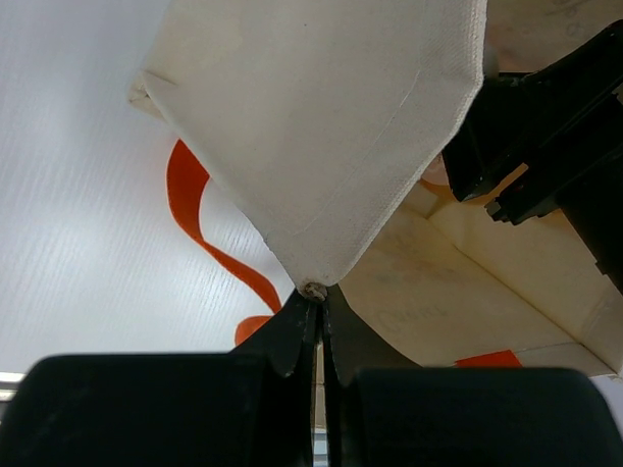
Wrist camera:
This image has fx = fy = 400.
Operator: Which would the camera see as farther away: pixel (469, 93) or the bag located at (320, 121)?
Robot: The bag located at (320, 121) sits farther back.
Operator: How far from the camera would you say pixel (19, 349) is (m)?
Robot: I'd estimate 0.301 m.
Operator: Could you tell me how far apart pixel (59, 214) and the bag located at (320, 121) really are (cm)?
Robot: 23.5 cm
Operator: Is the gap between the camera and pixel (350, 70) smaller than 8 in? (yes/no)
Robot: yes
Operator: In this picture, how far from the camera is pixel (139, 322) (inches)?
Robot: 13.3 in or so.
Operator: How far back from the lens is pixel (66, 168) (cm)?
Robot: It's roughly 28.0 cm from the lens.
